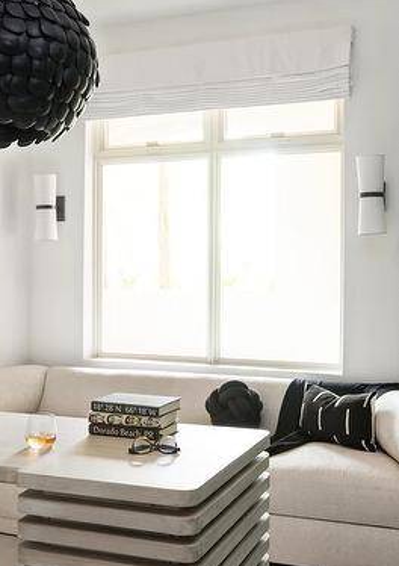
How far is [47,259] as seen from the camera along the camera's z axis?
5.15 m

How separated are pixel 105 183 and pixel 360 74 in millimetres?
1701

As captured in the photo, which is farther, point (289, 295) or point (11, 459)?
point (289, 295)

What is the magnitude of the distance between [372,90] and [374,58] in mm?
164

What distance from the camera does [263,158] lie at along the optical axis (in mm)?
4829

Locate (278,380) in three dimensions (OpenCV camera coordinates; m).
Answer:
(0.43, 0.53, 4.30)

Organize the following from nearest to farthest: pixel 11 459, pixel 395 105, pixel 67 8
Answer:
pixel 67 8, pixel 11 459, pixel 395 105

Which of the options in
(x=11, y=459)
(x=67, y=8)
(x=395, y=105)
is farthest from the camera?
(x=395, y=105)

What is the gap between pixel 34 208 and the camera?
5.11 metres

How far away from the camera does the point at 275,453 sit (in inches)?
149

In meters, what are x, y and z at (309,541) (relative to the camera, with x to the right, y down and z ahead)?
(0.47, 1.11, 3.37)

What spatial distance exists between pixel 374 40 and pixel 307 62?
36cm

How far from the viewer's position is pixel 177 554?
5.76ft

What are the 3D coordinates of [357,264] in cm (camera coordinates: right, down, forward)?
(86, -10, 446)

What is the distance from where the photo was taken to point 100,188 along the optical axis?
519 cm

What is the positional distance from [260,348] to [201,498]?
302 cm

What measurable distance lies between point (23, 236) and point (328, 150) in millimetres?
1966

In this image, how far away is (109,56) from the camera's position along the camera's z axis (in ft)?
16.3

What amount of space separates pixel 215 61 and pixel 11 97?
3.28m

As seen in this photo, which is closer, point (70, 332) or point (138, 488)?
point (138, 488)

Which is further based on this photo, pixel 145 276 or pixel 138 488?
pixel 145 276

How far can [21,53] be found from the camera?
1.56 metres

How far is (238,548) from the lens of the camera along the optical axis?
7.06ft
